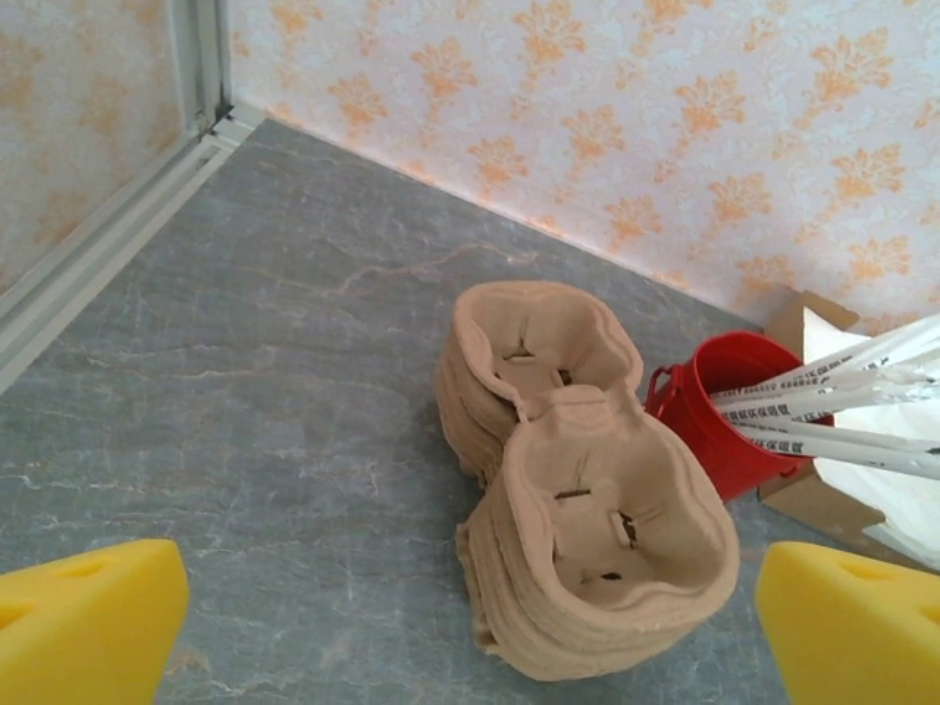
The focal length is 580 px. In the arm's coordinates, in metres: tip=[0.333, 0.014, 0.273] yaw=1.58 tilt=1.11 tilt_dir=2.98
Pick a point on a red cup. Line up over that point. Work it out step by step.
Red cup: pixel (732, 360)
Going straight down, the gripper lands: below the image
Gap right in the image ≈ 0.242 m
Gap up in the image ≈ 0.203 m
Image right, in the arm's axes = (cos(yaw), sin(yaw)) = (cos(1.58), sin(1.58)) = (-0.009, 1.000)
Image up, in the arm's axes = (-sin(yaw), cos(yaw)) = (-1.000, -0.009)
Move = gap right × image right + gap up × image up = 0.242 × (-0.009, 1.000) + 0.203 × (-1.000, -0.009) = (-0.205, 0.240) m
Goal = tip + move = (0.333, 0.014) + (-0.205, 0.240) = (0.128, 0.254) m
Distance to move = √((-0.205)² + 0.240²) = 0.316 m
Lined up before the move (within 0.02 m)? 0.316 ≥ 0.02, so no
